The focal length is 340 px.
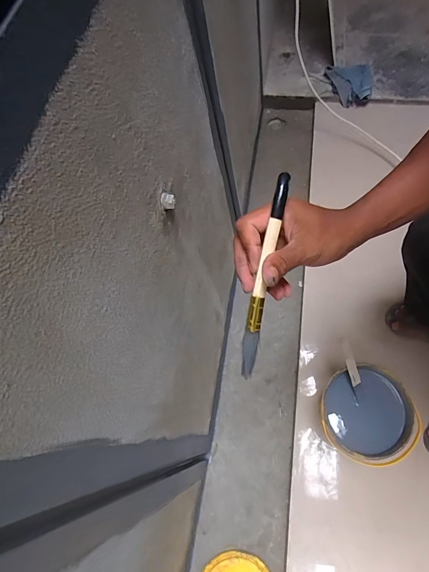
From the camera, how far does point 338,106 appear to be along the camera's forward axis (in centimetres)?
116.1

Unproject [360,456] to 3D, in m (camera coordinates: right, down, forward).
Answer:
(0.302, 0.340, 0.665)

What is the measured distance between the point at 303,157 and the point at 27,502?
4.161ft

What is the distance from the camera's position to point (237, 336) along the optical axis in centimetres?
99.8

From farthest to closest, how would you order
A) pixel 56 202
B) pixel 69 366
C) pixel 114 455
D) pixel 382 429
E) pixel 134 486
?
pixel 382 429 > pixel 134 486 > pixel 114 455 > pixel 69 366 > pixel 56 202

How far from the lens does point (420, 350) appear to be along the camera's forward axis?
2.803 feet

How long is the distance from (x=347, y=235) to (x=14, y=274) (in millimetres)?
261

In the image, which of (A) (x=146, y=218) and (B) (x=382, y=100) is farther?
(B) (x=382, y=100)

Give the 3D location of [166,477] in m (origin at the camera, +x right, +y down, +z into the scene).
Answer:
(-0.068, 0.312, 0.597)

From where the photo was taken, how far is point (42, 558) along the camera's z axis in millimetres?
302

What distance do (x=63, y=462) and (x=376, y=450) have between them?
609 mm

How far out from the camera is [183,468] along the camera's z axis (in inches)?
26.69

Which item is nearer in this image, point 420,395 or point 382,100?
point 420,395

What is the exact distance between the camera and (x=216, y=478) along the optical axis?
2.931ft

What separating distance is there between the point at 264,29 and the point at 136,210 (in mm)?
1187

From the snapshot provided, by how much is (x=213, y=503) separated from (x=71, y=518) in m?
0.64

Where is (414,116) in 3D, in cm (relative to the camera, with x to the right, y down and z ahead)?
(76.2, -64.3, 116.2)

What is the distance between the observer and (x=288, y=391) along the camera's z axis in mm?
917

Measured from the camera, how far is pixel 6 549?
0.26 metres

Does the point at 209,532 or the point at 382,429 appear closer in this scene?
the point at 382,429

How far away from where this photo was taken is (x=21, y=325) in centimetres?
24.9

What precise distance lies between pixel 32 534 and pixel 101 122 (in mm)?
328

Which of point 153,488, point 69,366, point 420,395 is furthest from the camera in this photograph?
point 420,395
